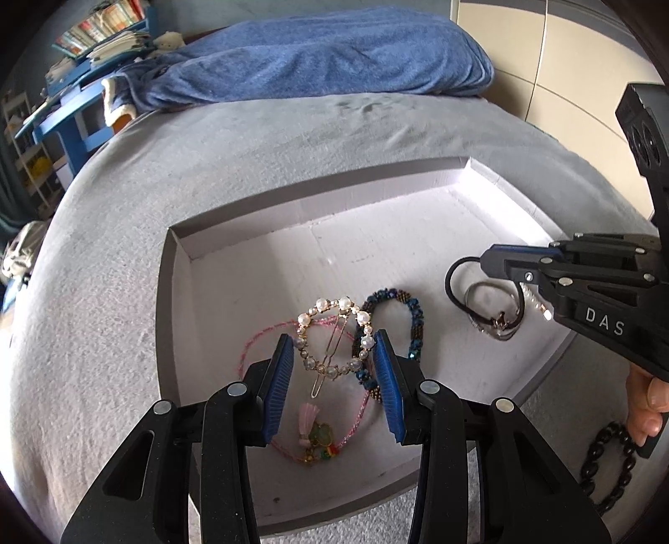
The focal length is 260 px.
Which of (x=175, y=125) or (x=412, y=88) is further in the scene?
(x=412, y=88)

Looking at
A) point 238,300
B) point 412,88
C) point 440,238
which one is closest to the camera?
point 238,300

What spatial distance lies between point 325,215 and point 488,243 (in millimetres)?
141

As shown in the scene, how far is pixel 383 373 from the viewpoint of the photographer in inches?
3.87

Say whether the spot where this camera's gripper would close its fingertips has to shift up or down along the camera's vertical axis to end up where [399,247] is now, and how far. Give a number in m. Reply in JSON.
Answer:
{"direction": "up", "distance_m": 0.057}

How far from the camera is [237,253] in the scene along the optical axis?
184mm

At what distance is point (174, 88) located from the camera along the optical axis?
50.4cm

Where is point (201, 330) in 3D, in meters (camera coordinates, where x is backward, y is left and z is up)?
(-0.143, 0.083, -0.034)

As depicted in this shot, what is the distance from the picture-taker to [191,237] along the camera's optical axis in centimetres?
16.7

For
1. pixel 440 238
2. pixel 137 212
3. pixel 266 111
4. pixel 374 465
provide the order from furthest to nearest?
pixel 266 111 → pixel 137 212 → pixel 440 238 → pixel 374 465

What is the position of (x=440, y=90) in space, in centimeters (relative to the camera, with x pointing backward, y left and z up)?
(-64.9, -35.6, 63.1)

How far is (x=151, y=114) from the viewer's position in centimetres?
49.3

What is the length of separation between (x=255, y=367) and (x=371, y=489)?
0.265 feet

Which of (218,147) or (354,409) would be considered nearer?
(354,409)

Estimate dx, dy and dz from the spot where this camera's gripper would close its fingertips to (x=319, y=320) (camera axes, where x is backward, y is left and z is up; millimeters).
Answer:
(-16, 9, 9)

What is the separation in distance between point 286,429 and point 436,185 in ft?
0.79

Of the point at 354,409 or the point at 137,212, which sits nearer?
the point at 354,409

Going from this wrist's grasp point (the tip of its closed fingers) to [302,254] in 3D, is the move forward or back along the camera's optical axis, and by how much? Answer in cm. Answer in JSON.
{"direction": "forward", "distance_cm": 5.2}

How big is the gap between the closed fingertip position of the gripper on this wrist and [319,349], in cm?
1.2

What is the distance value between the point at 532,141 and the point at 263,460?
0.78m

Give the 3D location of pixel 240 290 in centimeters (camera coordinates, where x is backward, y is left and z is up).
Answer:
(-16.3, 6.2, -0.9)

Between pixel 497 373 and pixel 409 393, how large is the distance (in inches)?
3.49

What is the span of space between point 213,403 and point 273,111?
54.6 centimetres

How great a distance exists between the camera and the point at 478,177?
8.75 inches

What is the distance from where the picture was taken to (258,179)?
0.26 m

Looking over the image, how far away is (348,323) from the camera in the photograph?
146mm

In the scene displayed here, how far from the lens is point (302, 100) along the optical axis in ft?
1.76
